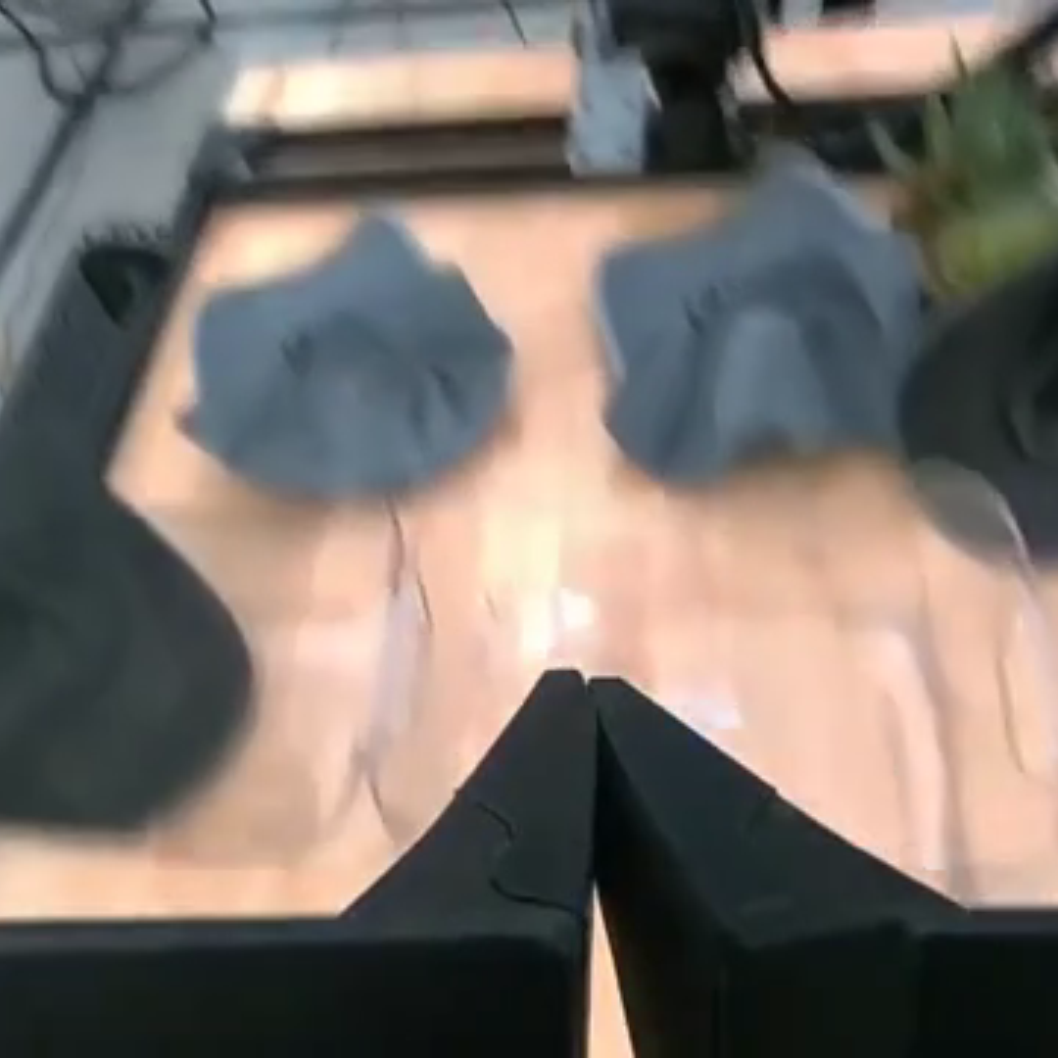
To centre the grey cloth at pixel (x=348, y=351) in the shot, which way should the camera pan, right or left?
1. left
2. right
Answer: 1. left
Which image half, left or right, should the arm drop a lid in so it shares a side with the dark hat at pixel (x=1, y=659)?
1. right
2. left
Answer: 2. left
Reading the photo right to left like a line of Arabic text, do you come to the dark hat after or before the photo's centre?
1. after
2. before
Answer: 1. after
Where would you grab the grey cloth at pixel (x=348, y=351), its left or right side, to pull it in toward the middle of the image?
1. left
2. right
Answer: 2. right
